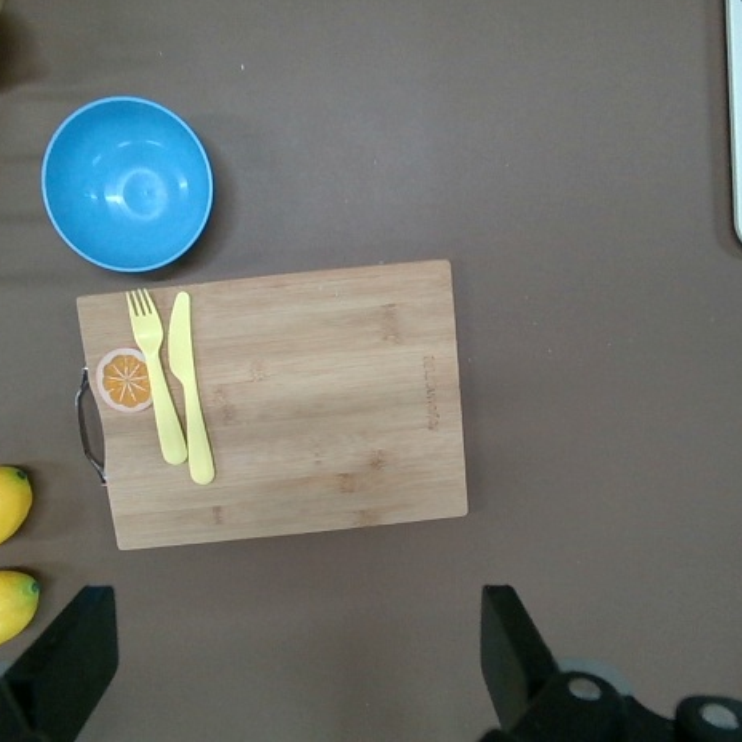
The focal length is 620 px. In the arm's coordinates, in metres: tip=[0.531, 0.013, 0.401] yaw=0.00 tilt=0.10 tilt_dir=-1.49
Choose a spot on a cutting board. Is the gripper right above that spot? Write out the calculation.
Cutting board: pixel (328, 367)
Where the gripper would land: (324, 352)
Error right in the image ≈ 0.004 m
Error up in the image ≈ -0.013 m
Image right, in the arm's axes = (cos(yaw), sin(yaw)) = (cos(0.00), sin(0.00)) = (1.000, 0.000)
Image up, in the arm's axes = (-sin(yaw), cos(yaw)) = (0.000, 1.000)
Move = error right × image right + error up × image up = 0.004 × (1.000, 0.000) + (-0.013) × (0.000, 1.000) = (0.004, -0.013) m
Target = tip + move = (0.531, 0.013) + (0.004, -0.013) = (0.535, 0.000) m
Length of the move = √(0.004² + (-0.013)²) = 0.014 m
Lined up (within 0.02 m)? 0.014 < 0.02, so yes
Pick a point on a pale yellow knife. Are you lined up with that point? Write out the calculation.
Pale yellow knife: pixel (179, 335)
Where the gripper would land: (324, 352)
Error right in the image ≈ -0.126 m
Error up in the image ≈ 0.020 m
Image right, in the arm's axes = (cos(yaw), sin(yaw)) = (cos(0.00), sin(0.00)) = (1.000, 0.000)
Image up, in the arm's axes = (-sin(yaw), cos(yaw)) = (0.000, 1.000)
Move = error right × image right + error up × image up = -0.126 × (1.000, 0.000) + 0.020 × (0.000, 1.000) = (-0.126, 0.020) m
Target = tip + move = (0.531, 0.013) + (-0.126, 0.020) = (0.405, 0.033) m
Length of the move = √((-0.126)² + 0.020²) = 0.128 m
Lined up (within 0.02 m)? 0.128 ≥ 0.02, so no
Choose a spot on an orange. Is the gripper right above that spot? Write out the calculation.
Orange: pixel (122, 374)
Where the gripper would land: (324, 352)
Error right in the image ≈ -0.178 m
Error up in the image ≈ -0.014 m
Image right, in the arm's axes = (cos(yaw), sin(yaw)) = (cos(0.00), sin(0.00)) = (1.000, 0.000)
Image up, in the arm's axes = (-sin(yaw), cos(yaw)) = (0.000, 1.000)
Move = error right × image right + error up × image up = -0.178 × (1.000, 0.000) + (-0.014) × (0.000, 1.000) = (-0.178, -0.014) m
Target = tip + move = (0.531, 0.013) + (-0.178, -0.014) = (0.353, -0.001) m
Length of the move = √((-0.178)² + (-0.014)²) = 0.179 m
Lined up (within 0.02 m)? 0.179 ≥ 0.02, so no
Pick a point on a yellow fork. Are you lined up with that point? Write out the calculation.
Yellow fork: pixel (147, 327)
Where the gripper would land: (324, 352)
Error right in the image ≈ -0.153 m
Error up in the image ≈ 0.028 m
Image right, in the arm's axes = (cos(yaw), sin(yaw)) = (cos(0.00), sin(0.00)) = (1.000, 0.000)
Image up, in the arm's axes = (-sin(yaw), cos(yaw)) = (0.000, 1.000)
Move = error right × image right + error up × image up = -0.153 × (1.000, 0.000) + 0.028 × (0.000, 1.000) = (-0.153, 0.028) m
Target = tip + move = (0.531, 0.013) + (-0.153, 0.028) = (0.378, 0.041) m
Length of the move = √((-0.153)² + 0.028²) = 0.156 m
Lined up (within 0.02 m)? 0.156 ≥ 0.02, so no
